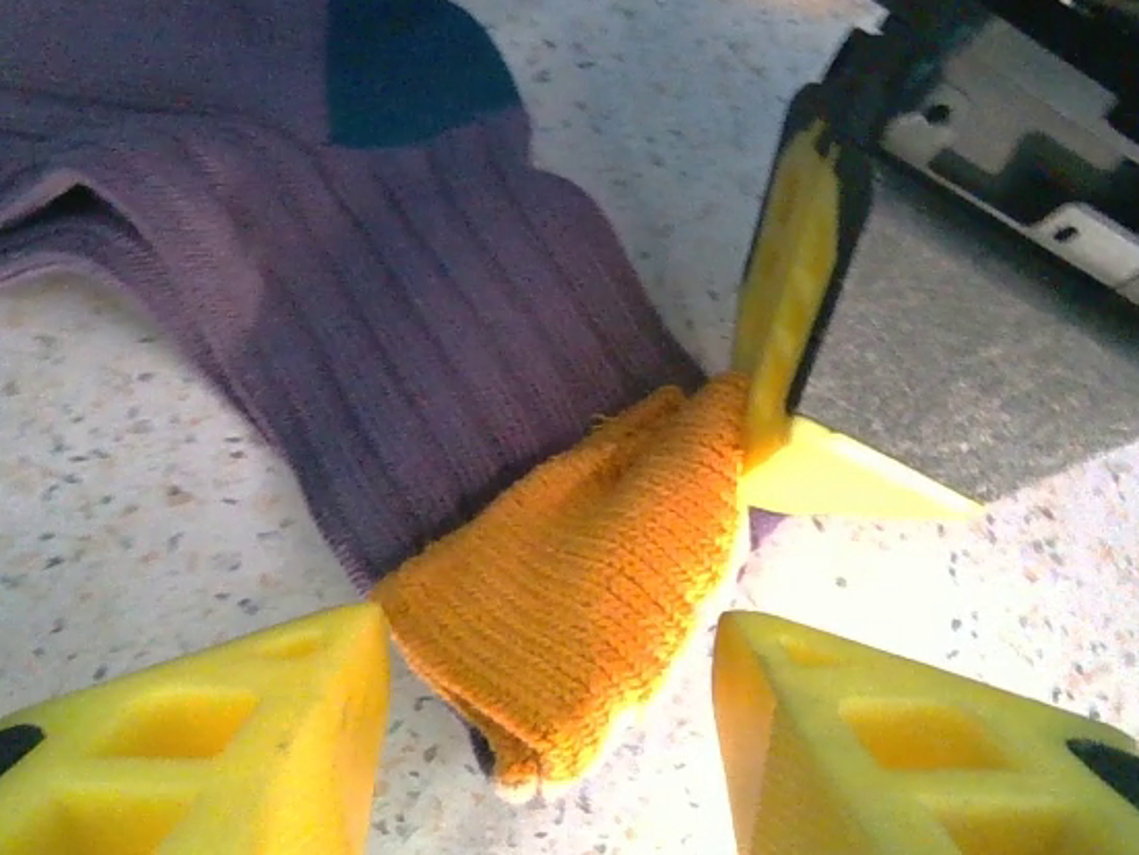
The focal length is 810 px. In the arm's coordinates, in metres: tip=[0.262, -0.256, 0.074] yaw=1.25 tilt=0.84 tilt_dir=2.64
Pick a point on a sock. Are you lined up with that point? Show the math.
Sock: pixel (294, 255)
Spot straight below the gripper: (515, 653)
Offset right in the image: about -0.043 m
Offset up in the image: about 0.076 m
Image right, in the arm's axes = (cos(yaw), sin(yaw)) = (cos(1.25), sin(1.25)) = (0.315, 0.949)
Image up, in the arm's axes = (-sin(yaw), cos(yaw)) = (-0.949, 0.315)
Move = offset right * image right + offset up * image up = -0.043 * (0.315, 0.949) + 0.076 * (-0.949, 0.315) = (-0.086, -0.017) m
Goal = tip + move = (0.262, -0.256) + (-0.086, -0.017) = (0.176, -0.273) m
Distance to move = sqrt((-0.086)^2 + (-0.017)^2) = 0.088 m
Lined up (within 0.02 m)? 0.088 >= 0.02, so no
